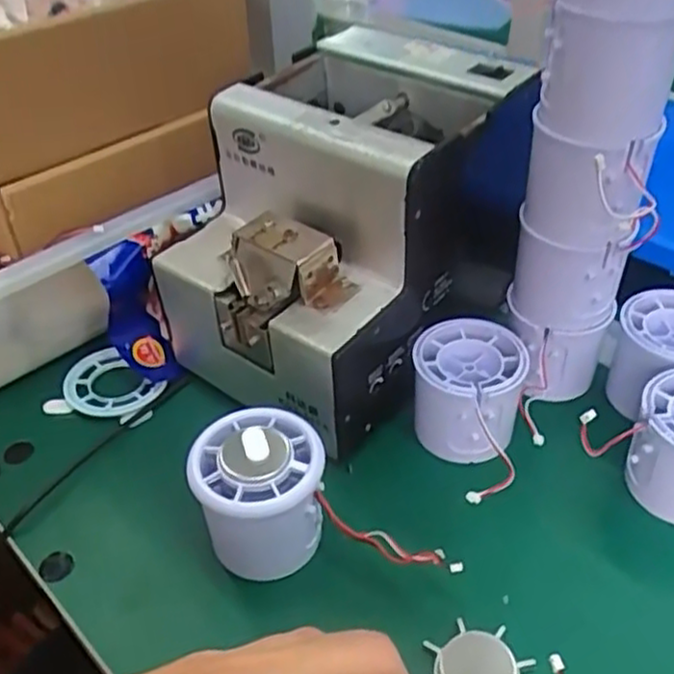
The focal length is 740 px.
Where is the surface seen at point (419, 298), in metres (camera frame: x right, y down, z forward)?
(0.041, -0.019, 0.364)

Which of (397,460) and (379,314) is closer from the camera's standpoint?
(379,314)

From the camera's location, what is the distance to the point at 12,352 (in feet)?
1.310

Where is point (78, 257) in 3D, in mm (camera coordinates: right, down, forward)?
(-131, -40, 374)

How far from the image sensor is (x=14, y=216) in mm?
394

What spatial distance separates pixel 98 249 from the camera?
382 millimetres

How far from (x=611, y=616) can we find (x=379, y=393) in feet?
0.470

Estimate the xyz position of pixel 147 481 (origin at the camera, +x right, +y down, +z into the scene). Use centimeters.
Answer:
(-9.3, 7.1, 36.3)

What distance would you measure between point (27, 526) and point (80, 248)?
0.138 metres

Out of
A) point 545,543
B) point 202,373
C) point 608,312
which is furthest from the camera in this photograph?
point 202,373

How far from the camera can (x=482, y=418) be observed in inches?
13.80

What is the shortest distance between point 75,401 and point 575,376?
276 mm

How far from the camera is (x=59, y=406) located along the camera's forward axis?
1.346 ft

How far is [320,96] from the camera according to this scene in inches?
16.39

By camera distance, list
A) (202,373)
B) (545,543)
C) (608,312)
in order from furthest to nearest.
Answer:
(202,373) > (608,312) > (545,543)

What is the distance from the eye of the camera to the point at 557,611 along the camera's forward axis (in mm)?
311

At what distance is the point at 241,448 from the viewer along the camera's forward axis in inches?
12.15

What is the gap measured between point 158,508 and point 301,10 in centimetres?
37.6

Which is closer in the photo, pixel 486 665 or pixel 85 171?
pixel 486 665

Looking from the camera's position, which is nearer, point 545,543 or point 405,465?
point 545,543

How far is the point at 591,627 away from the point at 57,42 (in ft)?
1.158

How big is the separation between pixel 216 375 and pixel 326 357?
0.105m

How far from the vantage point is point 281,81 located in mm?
395
